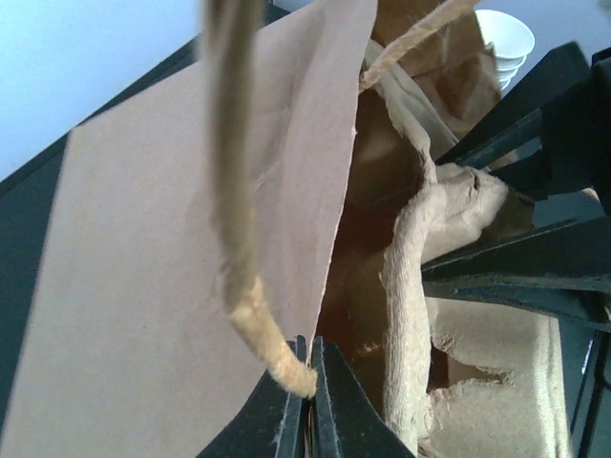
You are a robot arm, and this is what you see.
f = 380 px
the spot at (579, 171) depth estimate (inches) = 6
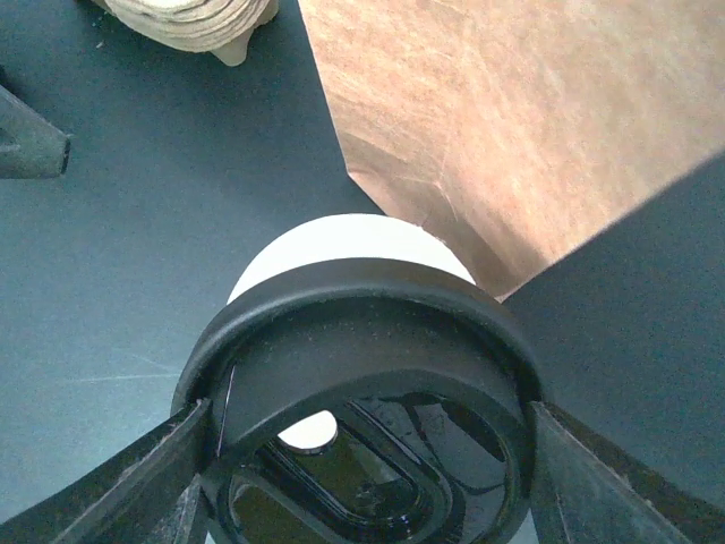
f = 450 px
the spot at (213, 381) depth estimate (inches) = 4
